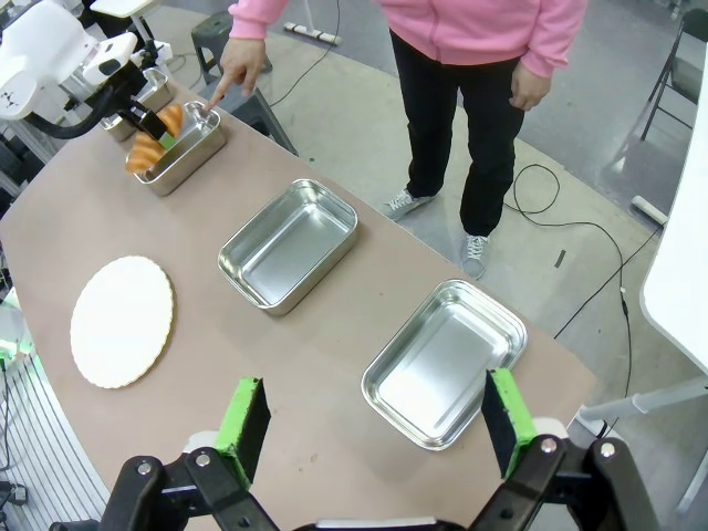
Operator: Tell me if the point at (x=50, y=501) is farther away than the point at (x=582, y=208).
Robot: No
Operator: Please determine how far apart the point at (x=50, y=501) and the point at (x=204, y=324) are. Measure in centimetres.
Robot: Approx. 60.6 cm
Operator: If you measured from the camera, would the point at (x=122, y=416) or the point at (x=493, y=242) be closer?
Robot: The point at (x=122, y=416)
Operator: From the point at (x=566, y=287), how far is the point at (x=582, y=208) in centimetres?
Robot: Approx. 39.5 cm
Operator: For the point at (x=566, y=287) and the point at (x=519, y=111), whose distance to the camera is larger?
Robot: The point at (x=566, y=287)
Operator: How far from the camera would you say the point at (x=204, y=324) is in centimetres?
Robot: Approx. 55.3 cm
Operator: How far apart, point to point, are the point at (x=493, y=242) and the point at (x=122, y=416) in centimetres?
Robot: Approx. 142.0 cm
